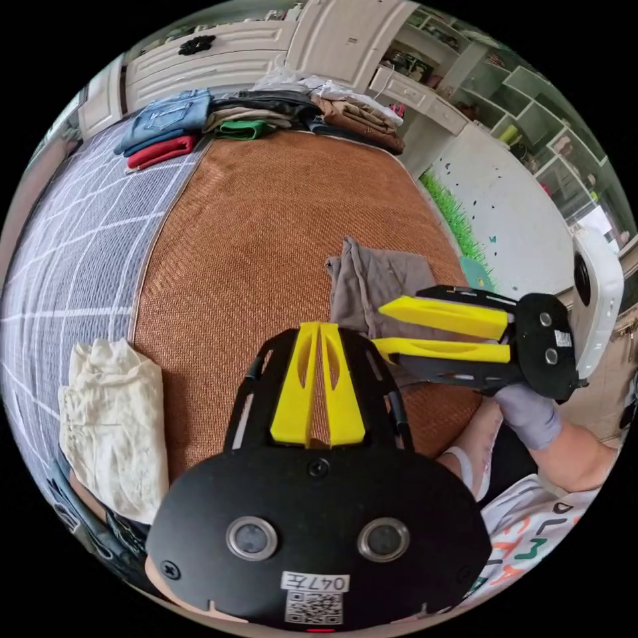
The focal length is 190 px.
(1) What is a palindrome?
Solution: A palindrome is a word or phrase that reads the same forwards and backwards.
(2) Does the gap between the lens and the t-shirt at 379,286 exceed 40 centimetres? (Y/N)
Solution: Y
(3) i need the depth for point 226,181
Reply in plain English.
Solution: Point 226,181 is at a depth of 54.1 centimetres.
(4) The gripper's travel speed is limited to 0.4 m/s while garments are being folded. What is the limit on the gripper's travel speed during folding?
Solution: 0.4 m/s
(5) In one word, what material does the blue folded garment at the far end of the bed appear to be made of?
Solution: Denim
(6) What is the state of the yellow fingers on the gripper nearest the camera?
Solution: Nearly closed
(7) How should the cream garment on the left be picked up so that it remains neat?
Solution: It should be supported from underneath and lifted gently so that its folds stay in place.
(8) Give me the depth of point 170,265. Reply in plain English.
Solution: The distance between the lens and point 170,265 is 40.9 centimetres.
